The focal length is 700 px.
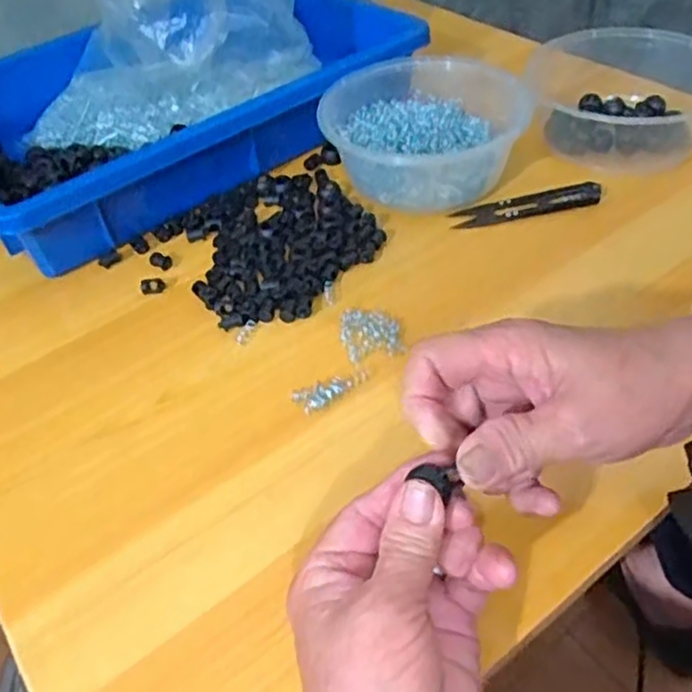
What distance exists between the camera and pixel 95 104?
22.43 inches

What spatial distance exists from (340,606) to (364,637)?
0.068ft

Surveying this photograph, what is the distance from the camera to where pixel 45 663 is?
11.27 inches

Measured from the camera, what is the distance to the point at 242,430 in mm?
366

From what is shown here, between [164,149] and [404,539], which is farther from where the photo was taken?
[164,149]

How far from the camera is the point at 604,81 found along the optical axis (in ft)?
2.047

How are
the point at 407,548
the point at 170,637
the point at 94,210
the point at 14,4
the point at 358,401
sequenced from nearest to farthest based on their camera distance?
1. the point at 407,548
2. the point at 170,637
3. the point at 358,401
4. the point at 94,210
5. the point at 14,4

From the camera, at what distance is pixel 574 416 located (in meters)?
0.242

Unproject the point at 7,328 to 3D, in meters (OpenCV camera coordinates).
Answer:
(-0.215, -0.011, 0.443)

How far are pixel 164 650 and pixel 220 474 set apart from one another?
87 millimetres

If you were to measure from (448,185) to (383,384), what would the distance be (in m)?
0.161

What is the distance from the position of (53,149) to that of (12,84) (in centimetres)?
6.7

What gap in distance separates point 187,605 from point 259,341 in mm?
158

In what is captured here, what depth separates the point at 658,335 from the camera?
0.252 m

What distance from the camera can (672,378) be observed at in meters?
0.237

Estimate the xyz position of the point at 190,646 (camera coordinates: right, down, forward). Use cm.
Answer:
(-6.4, 12.5, 28.9)

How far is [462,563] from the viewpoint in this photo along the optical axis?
0.842 feet

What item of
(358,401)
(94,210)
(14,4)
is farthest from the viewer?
(14,4)

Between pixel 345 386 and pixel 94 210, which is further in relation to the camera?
pixel 94 210

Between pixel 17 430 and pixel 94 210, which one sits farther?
pixel 94 210

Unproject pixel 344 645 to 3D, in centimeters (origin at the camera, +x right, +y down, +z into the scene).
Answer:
(0.0, 9.7, 22.6)

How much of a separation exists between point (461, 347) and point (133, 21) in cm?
38.7

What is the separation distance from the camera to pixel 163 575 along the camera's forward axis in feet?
1.025
